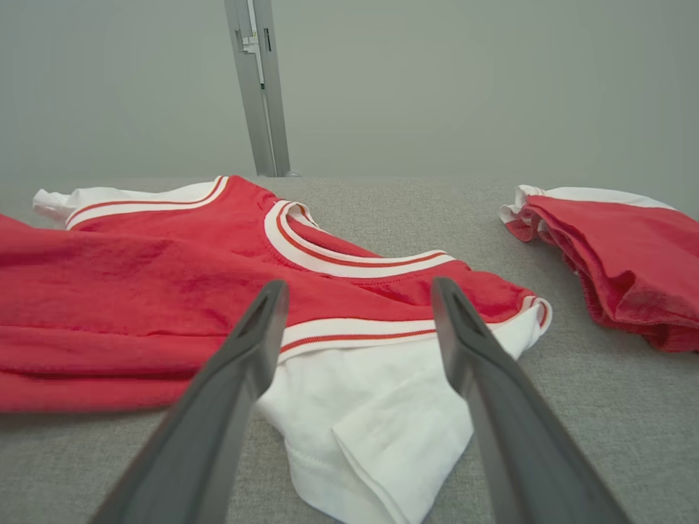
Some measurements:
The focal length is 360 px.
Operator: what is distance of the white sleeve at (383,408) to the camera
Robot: 16.4 cm
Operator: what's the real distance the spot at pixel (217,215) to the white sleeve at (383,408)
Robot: 20.3 cm
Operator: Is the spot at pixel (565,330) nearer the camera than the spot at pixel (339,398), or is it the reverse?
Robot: The spot at pixel (339,398)
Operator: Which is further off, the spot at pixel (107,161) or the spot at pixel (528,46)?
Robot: The spot at pixel (107,161)
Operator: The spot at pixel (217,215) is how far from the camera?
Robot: 28.8 cm
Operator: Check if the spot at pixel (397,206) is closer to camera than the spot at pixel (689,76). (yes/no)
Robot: Yes
